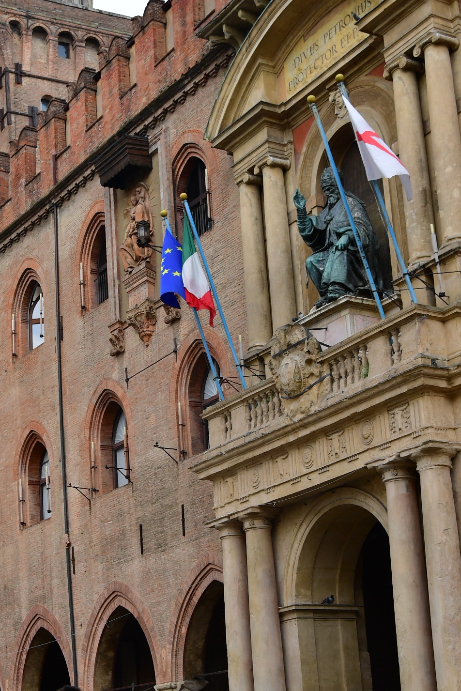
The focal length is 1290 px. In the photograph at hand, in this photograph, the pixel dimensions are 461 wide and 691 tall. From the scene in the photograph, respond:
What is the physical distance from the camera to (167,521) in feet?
76.9

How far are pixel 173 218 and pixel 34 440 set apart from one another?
707 centimetres

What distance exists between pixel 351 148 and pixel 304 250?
1.80 meters

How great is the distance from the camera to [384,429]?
16801mm

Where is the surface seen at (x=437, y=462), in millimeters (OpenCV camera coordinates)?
(2568, 1456, 16082)

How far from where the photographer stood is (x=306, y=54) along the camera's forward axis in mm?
21123

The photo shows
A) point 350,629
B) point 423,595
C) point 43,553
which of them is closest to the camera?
point 423,595

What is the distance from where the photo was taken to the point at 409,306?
16.4 metres

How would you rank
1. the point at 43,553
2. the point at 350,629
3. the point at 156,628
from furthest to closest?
the point at 43,553 > the point at 156,628 > the point at 350,629

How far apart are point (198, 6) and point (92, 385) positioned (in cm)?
771

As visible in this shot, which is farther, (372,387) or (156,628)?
(156,628)

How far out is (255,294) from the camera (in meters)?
21.1

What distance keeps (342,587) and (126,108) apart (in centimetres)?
1198

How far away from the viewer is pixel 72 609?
2615cm

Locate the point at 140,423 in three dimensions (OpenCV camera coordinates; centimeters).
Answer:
(-173, 150, 2478)

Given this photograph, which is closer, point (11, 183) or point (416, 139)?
point (416, 139)

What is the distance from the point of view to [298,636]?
61.4 feet

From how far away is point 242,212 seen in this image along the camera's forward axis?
21802 mm

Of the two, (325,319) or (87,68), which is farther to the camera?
(87,68)

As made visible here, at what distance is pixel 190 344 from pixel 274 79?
16.1 ft

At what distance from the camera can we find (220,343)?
22.7 meters

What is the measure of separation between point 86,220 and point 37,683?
33.6 feet

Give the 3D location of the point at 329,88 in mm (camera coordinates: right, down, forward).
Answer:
(1522, -3970, 20546)
